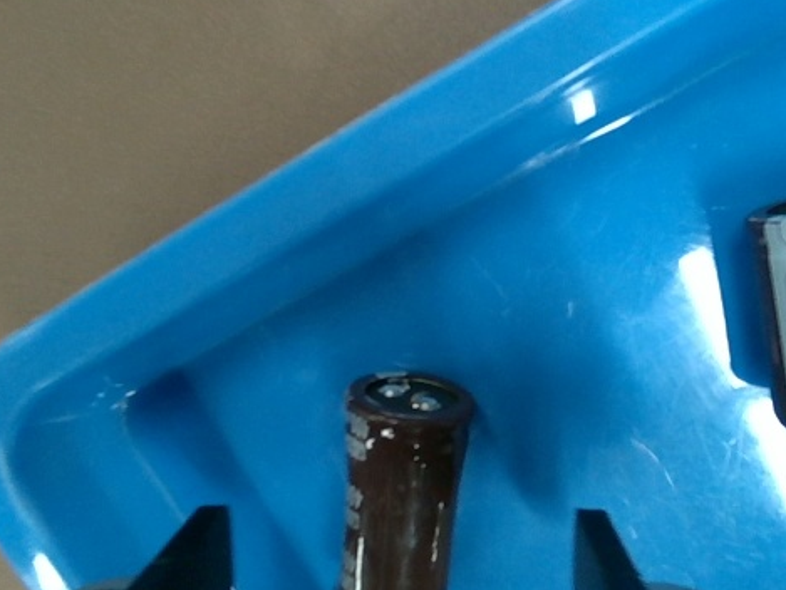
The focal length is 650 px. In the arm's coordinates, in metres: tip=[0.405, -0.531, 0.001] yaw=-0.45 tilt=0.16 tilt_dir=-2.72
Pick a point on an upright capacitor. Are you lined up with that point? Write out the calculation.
Upright capacitor: pixel (401, 513)
Spot straight below the gripper: (402, 550)
Error right in the image: about 0.004 m
Error up in the image: about 0.023 m
Image right, in the arm's axes = (cos(yaw), sin(yaw)) = (cos(-0.45), sin(-0.45)) = (0.900, -0.435)
Image up, in the arm's axes = (-sin(yaw), cos(yaw)) = (0.435, 0.900)
Move = error right * image right + error up * image up = 0.004 * (0.900, -0.435) + 0.023 * (0.435, 0.900) = (0.014, 0.019) m
Target = tip + move = (0.405, -0.531) + (0.014, 0.019) = (0.419, -0.512) m
Length of the move = sqrt(0.014^2 + 0.019^2) = 0.024 m
Lined up (within 0.02 m)? 0.024 >= 0.02, so no
